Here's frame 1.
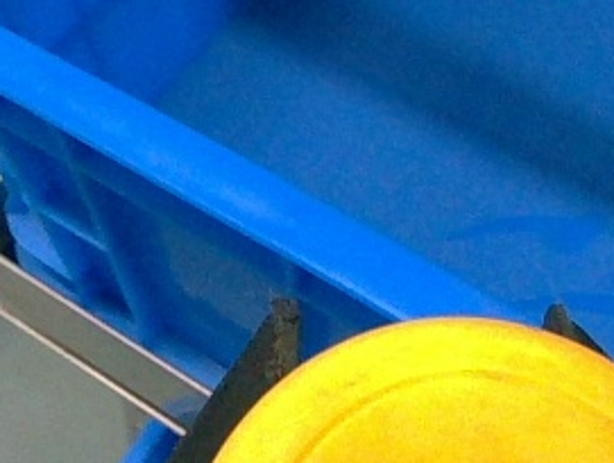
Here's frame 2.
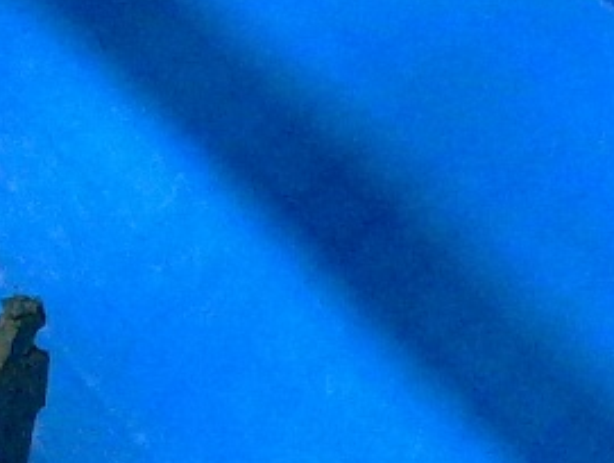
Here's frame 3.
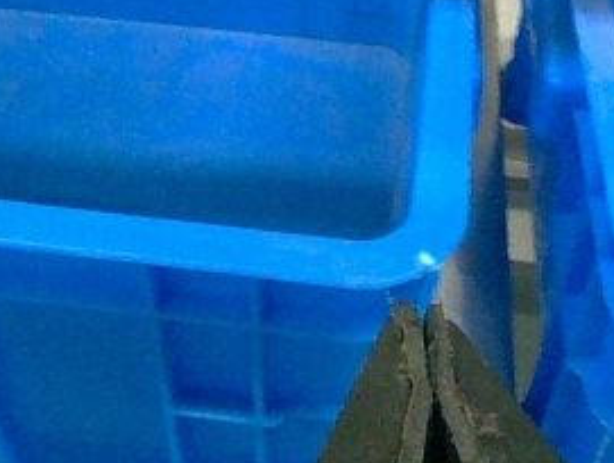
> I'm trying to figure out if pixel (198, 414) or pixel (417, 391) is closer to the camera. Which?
pixel (417, 391)
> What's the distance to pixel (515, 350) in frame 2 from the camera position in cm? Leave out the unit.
29.0
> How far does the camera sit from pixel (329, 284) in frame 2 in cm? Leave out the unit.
29.3
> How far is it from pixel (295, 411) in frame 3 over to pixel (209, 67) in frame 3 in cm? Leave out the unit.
30.3
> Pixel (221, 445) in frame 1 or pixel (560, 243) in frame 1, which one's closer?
pixel (221, 445) in frame 1
